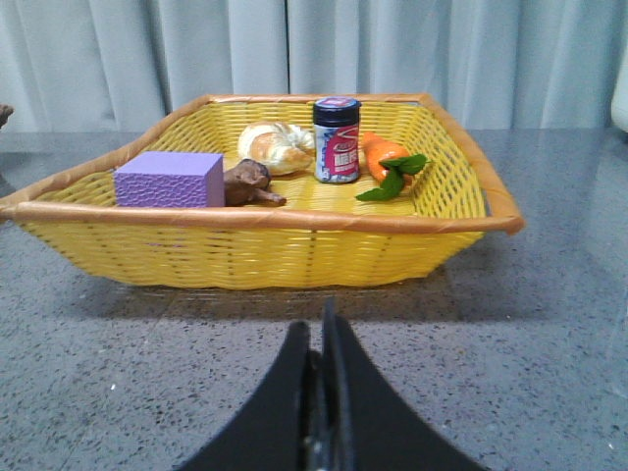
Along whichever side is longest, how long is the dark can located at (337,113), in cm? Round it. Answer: 9 centimeters
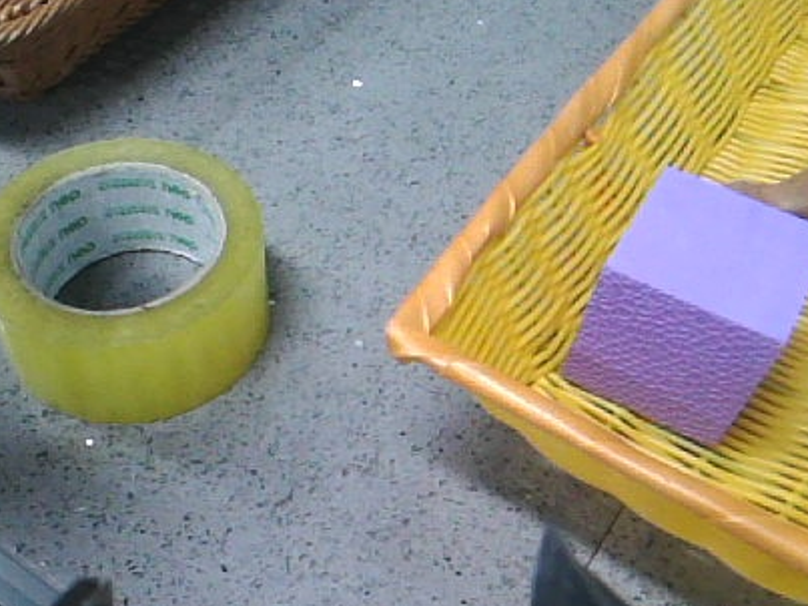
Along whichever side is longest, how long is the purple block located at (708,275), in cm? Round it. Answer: 8 centimeters
